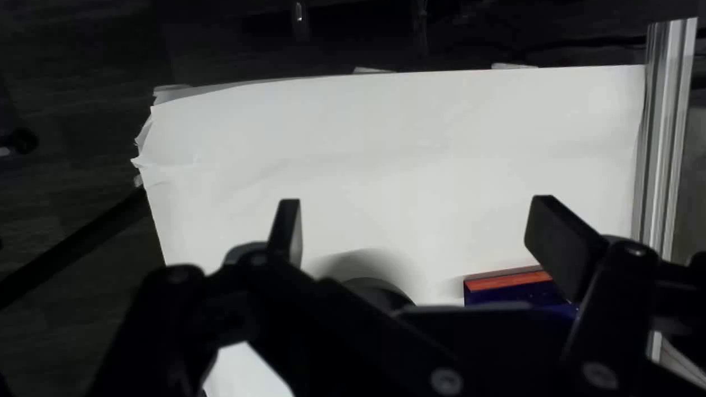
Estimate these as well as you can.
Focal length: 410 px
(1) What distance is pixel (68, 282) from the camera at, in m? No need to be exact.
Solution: 1.64 m
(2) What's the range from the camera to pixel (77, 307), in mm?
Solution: 1667 mm
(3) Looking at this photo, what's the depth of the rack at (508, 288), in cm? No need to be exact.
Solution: 63 cm
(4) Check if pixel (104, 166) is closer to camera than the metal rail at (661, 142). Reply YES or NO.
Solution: NO
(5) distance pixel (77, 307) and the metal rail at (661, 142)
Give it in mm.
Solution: 1958 mm
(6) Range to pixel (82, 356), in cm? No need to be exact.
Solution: 171 cm
